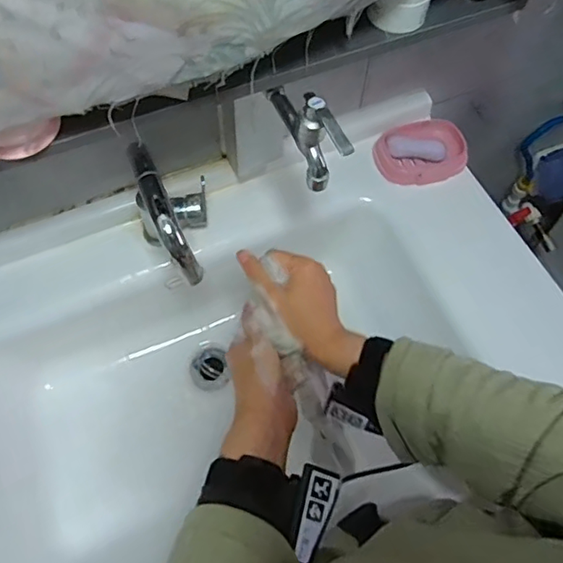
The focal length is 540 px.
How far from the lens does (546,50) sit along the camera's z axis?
96.5 centimetres

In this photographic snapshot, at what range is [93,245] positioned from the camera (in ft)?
2.478

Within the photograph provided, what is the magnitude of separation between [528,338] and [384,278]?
0.193 m

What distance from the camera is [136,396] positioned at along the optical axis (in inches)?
31.71

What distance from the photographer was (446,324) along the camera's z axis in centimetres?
73.7

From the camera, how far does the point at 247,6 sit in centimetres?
36.2

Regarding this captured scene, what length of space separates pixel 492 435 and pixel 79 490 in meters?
0.545

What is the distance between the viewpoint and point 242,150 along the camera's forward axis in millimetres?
730

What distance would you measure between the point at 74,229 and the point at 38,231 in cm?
4.5

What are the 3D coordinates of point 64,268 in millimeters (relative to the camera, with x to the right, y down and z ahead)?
(-298, -23, 747)

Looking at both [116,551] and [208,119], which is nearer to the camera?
[208,119]

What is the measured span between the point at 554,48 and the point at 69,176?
2.884 feet

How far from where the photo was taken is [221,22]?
36.9cm

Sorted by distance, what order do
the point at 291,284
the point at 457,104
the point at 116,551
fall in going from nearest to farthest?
1. the point at 291,284
2. the point at 116,551
3. the point at 457,104

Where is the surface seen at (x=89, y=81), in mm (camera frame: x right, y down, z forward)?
(-139, -145, 370)

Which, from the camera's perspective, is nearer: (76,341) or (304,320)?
(304,320)

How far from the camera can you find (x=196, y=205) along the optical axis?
2.289 feet

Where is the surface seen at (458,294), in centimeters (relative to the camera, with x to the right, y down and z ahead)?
(23.6, 1.1, 74.9)

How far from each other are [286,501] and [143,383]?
40.3cm

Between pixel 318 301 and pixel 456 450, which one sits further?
pixel 318 301

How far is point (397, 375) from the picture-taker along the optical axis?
49.0cm

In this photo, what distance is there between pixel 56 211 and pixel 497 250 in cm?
60.1

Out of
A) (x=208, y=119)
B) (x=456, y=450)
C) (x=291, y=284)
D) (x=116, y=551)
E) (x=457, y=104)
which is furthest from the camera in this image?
(x=457, y=104)
